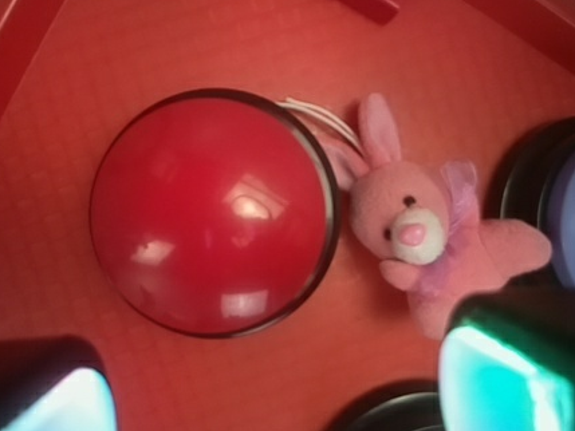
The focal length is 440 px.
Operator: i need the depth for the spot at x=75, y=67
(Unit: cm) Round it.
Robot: Roughly 16 centimetres from the viewpoint.
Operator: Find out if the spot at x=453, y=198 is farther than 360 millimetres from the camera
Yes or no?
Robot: no
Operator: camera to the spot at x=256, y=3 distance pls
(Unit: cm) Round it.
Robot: Depth: 16 centimetres.
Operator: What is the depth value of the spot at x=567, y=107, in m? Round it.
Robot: Close to 0.18 metres.
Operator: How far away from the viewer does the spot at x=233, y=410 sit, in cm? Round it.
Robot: The camera is 17 centimetres from the spot at x=233, y=410.
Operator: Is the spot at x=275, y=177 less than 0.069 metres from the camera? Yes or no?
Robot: no
